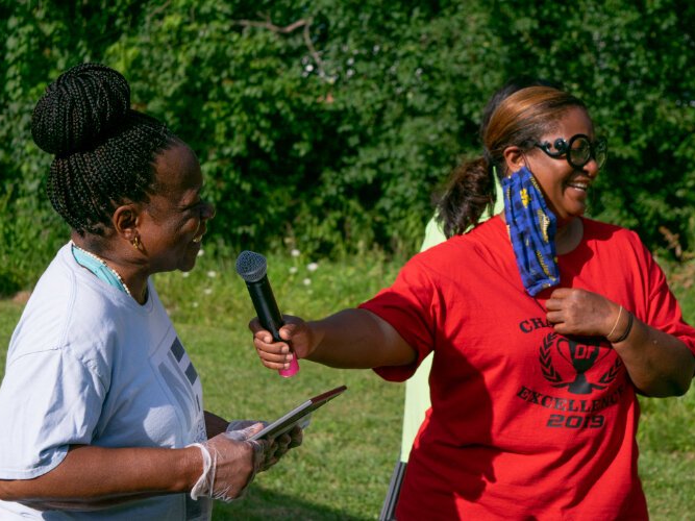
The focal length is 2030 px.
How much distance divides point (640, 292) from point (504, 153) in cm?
59

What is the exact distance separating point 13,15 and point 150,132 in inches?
823

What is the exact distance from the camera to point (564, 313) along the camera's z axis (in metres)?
5.47

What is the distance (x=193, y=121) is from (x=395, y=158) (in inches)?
98.5

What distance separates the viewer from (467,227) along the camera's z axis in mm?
6905

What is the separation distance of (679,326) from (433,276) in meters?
0.82

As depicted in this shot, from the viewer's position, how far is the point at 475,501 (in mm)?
5590

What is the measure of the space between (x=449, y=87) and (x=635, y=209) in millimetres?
3150

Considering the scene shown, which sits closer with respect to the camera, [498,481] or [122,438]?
[122,438]

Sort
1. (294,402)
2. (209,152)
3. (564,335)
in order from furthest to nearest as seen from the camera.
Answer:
(209,152)
(294,402)
(564,335)

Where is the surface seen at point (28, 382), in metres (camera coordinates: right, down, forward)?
(-0.68, 0.26, 4.33)

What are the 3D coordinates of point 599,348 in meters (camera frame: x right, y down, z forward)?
(0.70, 0.24, 5.63)

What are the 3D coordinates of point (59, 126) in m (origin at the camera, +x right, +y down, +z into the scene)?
(-0.67, -0.31, 4.74)

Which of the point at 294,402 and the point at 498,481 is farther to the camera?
the point at 294,402

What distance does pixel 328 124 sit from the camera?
25983mm

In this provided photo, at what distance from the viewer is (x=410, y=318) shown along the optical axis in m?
5.54

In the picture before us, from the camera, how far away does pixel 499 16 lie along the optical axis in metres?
22.5

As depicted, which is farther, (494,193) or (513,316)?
(494,193)

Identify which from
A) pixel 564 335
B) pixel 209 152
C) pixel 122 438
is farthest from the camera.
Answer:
pixel 209 152

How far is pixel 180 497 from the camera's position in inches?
199

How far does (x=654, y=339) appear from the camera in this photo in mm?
5626

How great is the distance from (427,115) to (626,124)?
2.34 metres

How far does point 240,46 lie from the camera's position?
2420 centimetres
